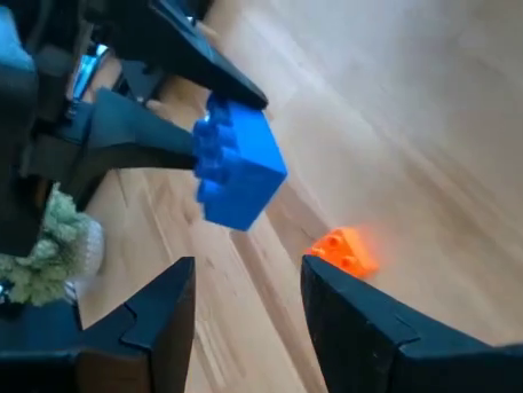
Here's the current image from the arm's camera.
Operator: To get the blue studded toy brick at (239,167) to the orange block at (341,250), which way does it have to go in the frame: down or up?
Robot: down
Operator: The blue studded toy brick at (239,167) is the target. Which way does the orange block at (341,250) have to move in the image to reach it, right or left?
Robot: left
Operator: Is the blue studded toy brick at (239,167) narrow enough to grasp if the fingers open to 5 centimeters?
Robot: yes
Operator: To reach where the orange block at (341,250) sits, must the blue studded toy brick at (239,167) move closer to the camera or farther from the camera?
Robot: farther
